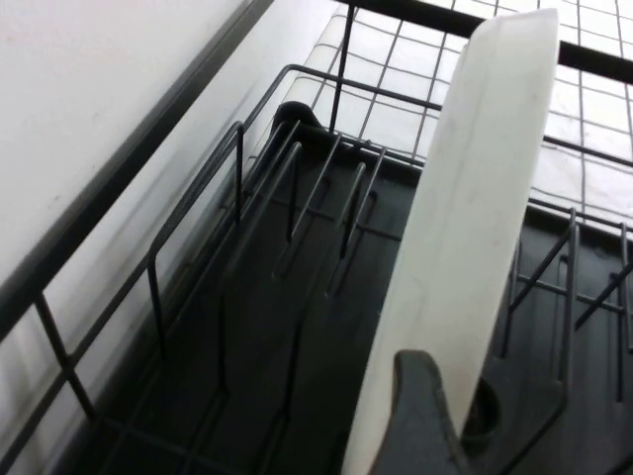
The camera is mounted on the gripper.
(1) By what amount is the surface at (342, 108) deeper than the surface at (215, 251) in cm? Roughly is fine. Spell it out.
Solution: twelve centimetres
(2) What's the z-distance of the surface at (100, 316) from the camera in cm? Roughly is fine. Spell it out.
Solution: twenty-three centimetres
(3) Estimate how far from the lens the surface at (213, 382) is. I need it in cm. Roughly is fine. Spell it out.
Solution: twenty-nine centimetres
